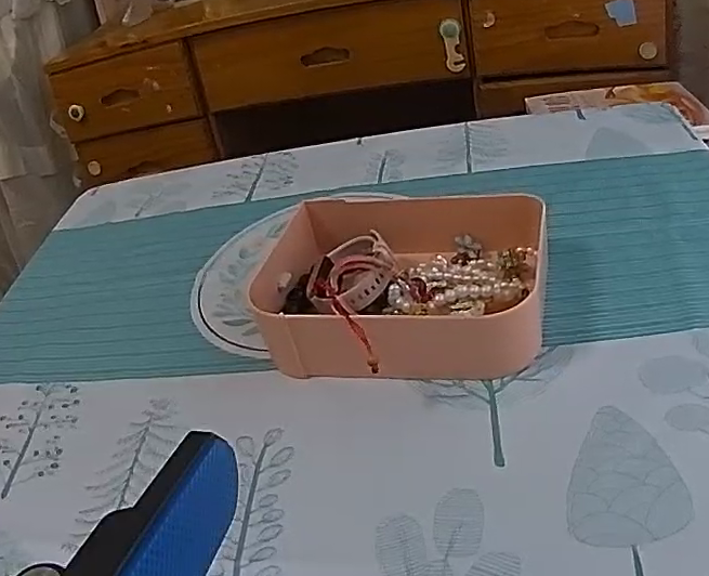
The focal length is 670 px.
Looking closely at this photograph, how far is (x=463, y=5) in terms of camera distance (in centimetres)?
131.7

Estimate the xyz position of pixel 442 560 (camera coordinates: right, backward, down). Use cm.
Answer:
(4.6, -36.4, 15.8)

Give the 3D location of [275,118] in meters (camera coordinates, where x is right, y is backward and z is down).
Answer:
(-0.203, -1.617, -0.412)

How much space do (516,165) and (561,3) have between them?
790mm

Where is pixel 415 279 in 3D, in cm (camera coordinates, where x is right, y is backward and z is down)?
(4.8, -53.5, -0.6)

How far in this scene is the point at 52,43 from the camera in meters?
1.690

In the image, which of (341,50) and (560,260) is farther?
(341,50)

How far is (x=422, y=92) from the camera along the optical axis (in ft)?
4.901

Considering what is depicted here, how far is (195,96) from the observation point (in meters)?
1.576

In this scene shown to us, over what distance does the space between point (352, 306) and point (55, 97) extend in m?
1.479

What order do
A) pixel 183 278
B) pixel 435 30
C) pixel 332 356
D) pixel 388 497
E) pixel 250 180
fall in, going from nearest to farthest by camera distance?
pixel 388 497 → pixel 332 356 → pixel 183 278 → pixel 250 180 → pixel 435 30

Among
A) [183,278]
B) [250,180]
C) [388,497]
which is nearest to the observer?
[388,497]

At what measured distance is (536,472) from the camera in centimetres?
39.3

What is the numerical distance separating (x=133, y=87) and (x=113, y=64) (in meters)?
0.082

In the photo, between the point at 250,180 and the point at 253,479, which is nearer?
the point at 253,479

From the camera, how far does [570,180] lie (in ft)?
2.059

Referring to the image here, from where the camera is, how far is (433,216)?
0.561m

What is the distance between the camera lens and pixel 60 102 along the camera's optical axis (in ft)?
5.410

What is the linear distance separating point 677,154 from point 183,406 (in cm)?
53.2

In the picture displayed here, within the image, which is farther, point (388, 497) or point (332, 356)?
point (332, 356)

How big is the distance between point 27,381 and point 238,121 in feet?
3.841

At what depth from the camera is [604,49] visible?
130.0 cm

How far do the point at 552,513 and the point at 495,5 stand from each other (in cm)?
119.2
